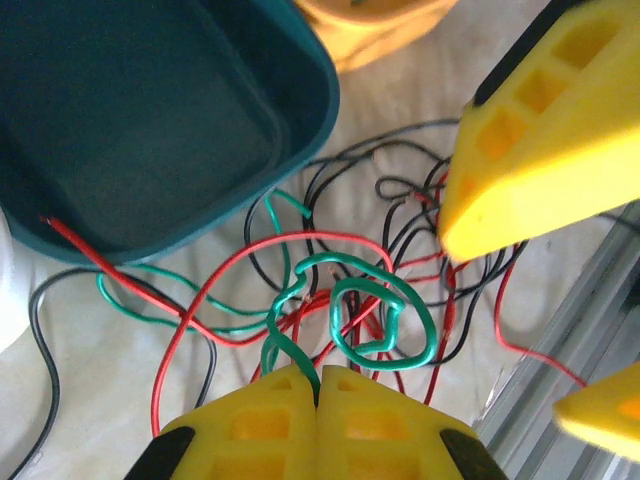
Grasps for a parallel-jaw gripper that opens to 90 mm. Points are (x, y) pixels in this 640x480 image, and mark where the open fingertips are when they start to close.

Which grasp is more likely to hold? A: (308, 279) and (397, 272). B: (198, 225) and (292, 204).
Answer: A

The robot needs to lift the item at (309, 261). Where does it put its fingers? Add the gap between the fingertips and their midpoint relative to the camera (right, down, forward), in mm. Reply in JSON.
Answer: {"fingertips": [[322, 277], [369, 249]], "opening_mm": 23, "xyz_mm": [13, 8, 153]}

